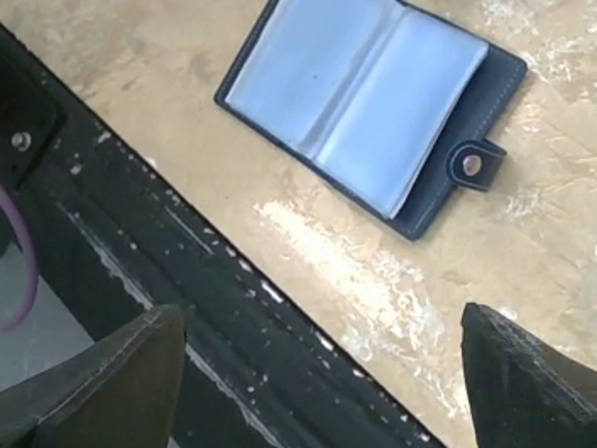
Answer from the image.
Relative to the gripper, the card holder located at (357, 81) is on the right.
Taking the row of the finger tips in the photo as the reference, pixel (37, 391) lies below it.
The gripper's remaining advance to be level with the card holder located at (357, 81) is 206 mm.
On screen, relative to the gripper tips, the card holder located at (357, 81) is higher.
